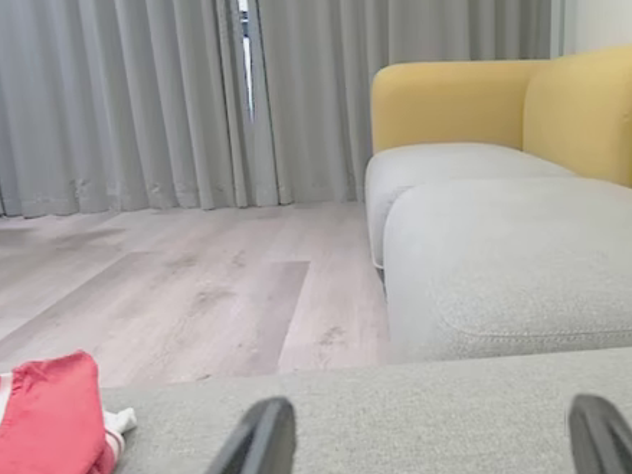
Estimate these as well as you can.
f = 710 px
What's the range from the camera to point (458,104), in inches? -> About 114.4 in
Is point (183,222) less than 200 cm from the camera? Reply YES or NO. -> NO
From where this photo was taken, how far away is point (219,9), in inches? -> About 150.4 in
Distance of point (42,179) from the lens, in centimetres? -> About 400.5 cm
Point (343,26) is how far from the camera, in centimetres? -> About 378.9 cm
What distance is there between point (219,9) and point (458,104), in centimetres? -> About 149.4 cm
